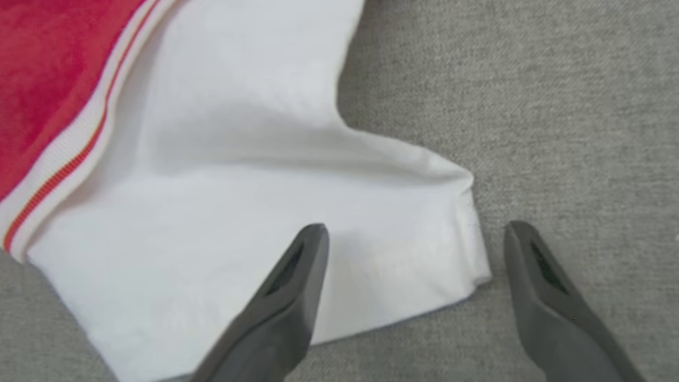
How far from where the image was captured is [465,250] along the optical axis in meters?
0.098

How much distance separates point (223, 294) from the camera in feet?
0.391

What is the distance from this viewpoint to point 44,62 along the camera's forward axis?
144 millimetres

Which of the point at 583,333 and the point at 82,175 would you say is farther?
the point at 82,175

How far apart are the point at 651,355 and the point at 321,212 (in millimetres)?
82

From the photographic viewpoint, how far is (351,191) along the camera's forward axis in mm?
113

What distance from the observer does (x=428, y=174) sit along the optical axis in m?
0.104

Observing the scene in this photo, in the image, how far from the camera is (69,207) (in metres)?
0.137

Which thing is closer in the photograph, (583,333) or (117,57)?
(583,333)

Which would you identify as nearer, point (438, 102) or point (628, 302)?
point (628, 302)

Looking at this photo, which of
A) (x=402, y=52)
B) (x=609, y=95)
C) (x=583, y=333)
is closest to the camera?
(x=583, y=333)

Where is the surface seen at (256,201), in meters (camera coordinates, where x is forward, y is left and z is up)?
(0.122, 0.022, -0.003)

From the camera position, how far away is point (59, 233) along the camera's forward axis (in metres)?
0.136

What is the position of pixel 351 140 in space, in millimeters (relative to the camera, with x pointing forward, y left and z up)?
(99, -3, 11)

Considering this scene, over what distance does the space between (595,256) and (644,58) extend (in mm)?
48

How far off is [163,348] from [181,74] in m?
0.072

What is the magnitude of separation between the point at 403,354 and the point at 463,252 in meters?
0.029

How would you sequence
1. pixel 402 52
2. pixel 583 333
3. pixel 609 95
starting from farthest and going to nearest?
pixel 402 52 → pixel 609 95 → pixel 583 333

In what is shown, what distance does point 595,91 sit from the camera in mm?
94

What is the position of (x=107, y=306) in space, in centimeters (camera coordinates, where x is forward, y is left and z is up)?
(12.9, 6.3, -3.2)

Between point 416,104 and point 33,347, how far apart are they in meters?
0.149

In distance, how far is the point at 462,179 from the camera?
0.337ft

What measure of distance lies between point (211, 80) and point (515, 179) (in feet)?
0.246
